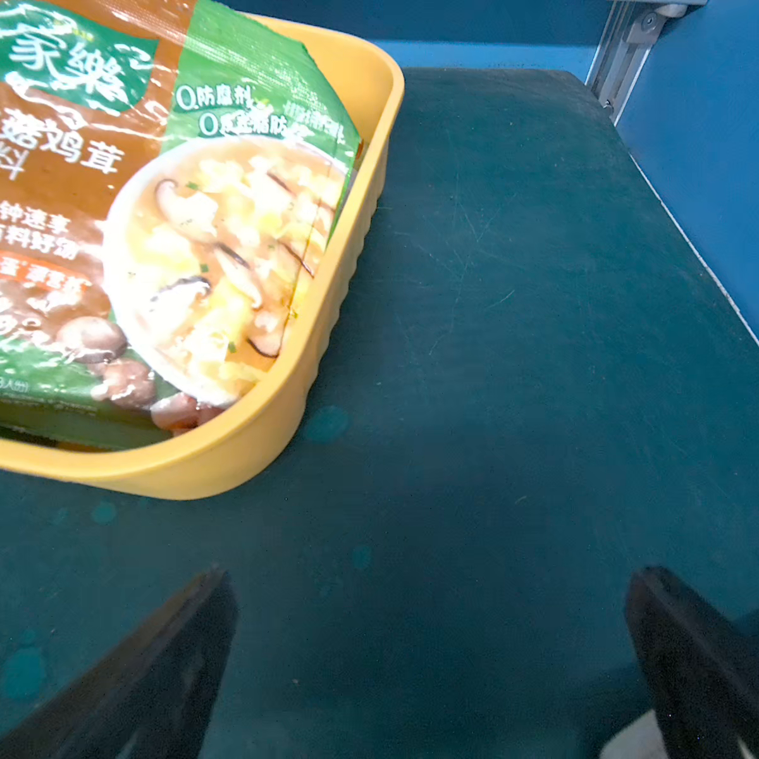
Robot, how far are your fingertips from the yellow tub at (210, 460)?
7.3 centimeters.

